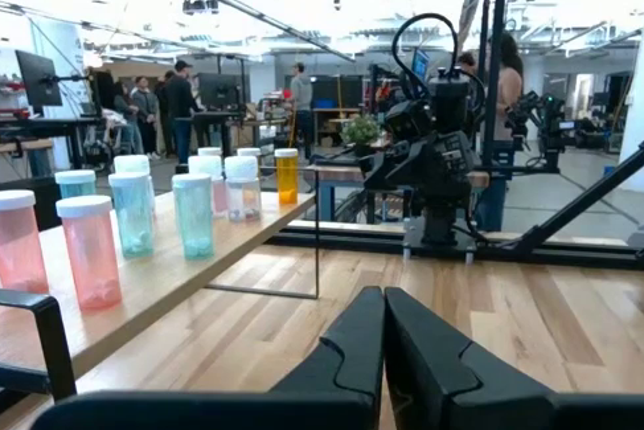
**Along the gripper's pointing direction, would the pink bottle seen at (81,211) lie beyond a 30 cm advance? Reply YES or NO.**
NO.

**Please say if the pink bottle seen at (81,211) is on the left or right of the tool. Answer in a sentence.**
That's left.

